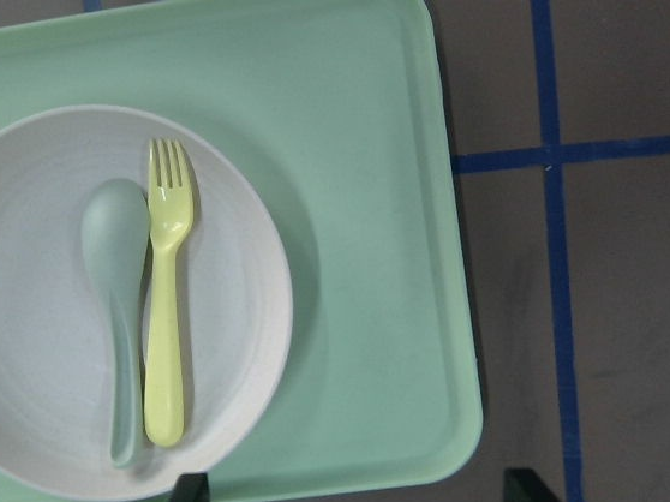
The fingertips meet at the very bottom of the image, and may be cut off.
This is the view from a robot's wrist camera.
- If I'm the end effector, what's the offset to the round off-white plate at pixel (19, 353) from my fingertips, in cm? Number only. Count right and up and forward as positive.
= (-17.4, 0.8, 14.5)
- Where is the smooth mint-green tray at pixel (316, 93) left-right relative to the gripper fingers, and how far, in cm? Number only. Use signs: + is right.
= -1.1
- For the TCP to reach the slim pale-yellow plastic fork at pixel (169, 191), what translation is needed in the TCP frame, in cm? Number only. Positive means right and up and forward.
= (-8.7, 9.5, 13.9)
